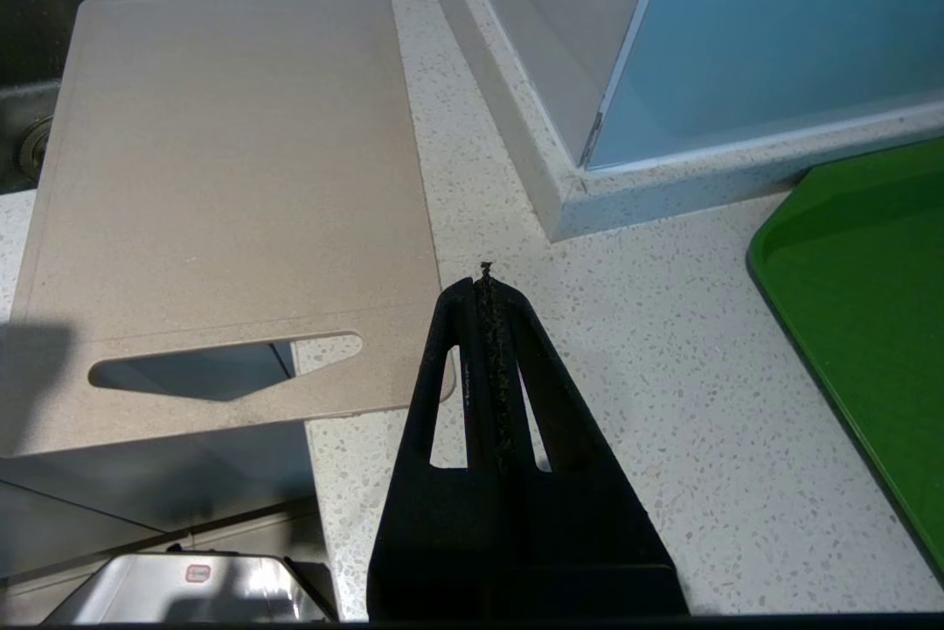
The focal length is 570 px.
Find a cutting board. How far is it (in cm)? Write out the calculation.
Position in the image: (234, 192)
Endpoints: (30, 228), (430, 228)
Apparent size = 430 - 30 = 400 px
True size: about 25.3 cm
Distance = focal length * true size / apparent size = 570 * 25.3 / 400 = 36.1 cm
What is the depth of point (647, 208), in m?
0.35
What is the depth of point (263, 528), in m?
1.11
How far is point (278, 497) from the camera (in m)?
0.95
